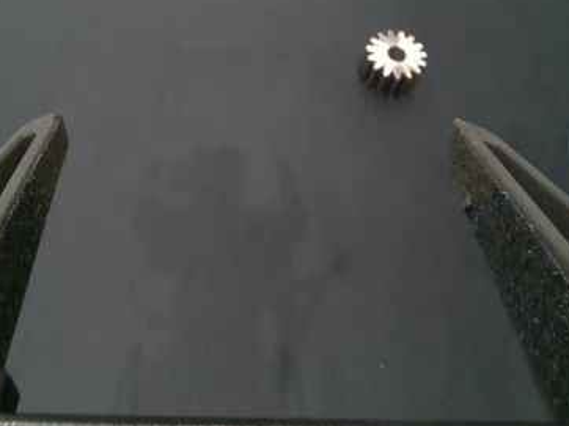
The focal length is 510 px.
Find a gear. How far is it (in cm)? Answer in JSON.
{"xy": [393, 63], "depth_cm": 42.1}
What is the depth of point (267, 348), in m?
0.351
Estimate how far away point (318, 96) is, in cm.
44.4
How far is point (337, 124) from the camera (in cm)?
43.2
